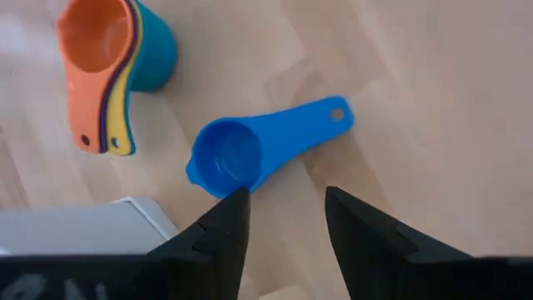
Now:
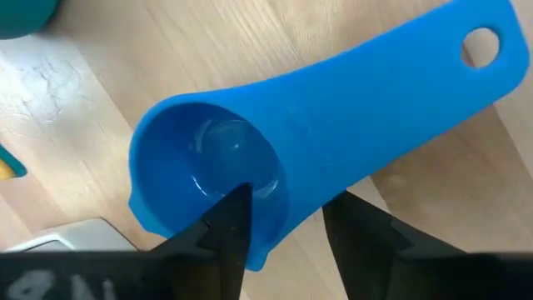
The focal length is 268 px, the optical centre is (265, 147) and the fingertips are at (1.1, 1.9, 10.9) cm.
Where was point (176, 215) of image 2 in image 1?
[209, 179]
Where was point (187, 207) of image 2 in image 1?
[215, 178]
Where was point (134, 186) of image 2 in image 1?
[192, 157]
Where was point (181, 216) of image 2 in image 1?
[212, 180]
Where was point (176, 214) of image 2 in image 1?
[210, 179]
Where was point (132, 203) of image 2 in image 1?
[188, 166]
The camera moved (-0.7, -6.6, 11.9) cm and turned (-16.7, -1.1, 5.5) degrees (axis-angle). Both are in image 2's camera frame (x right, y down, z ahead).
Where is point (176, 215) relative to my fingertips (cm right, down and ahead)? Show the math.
Match in image 1: (209, 179)
Lens distortion: small
Without the rotation = (209, 179) rotated by (16.7, 1.1, -5.5) degrees = (214, 105)
Disparity in y = 105 − 215 = -110 px
Pixels from centre = 105 − 147 = -42 px
Depth = (focal length × move down − pixels from centre × move ahead) / disparity = (268 × (-6.6) − (-42) × 11.9) / (-110) = (-1768.8 − (-499.8)) / (-110) = -1269 / (-110) = 11.5 cm
Right of the camera = (x − centre x) × depth / focal length = (176 − 265) × 11.5 / 268 = -3.8 cm
Down from the camera = (y − centre y) × depth / focal length = (215 − 147) × 11.5 / 268 = 2.9 cm
Offset = (right, down, depth) − fingertips = (-3.8, 2.9, 11.5) − (1.1, 1.9, 10.9) = (-4.9, 1.0, 0.6) cm
Between the fingers? maybe
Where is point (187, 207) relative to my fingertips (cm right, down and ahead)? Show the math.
Match in image 1: (215, 178)
Lens distortion: small
Without the rotation = (215, 178) rotated by (16.7, 1.1, -5.5) degrees = (219, 104)
Disparity in y = 104 − 207 = -103 px
Pixels from centre = 104 − 147 = -43 px
Depth = (focal length × move down − pixels from centre × move ahead) / disparity = (268 × (-6.6) − (-43) × 11.9) / (-103) = (-1768.8 − (-511.7)) / (-103) = -1257.1 / (-103) = 12.2 cm
Right of the camera = (x − centre x) × depth / focal length = (187 − 265) × 12.2 / 268 = -3.6 cm
Down from the camera = (y − centre y) × depth / focal length = (207 − 147) × 12.2 / 268 = 2.7 cm
Offset = (right, down, depth) − fingertips = (-3.6, 2.7, 12.2) − (1.1, 1.9, 10.9) = (-4.7, 0.8, 1.3) cm
Between the fingers? maybe
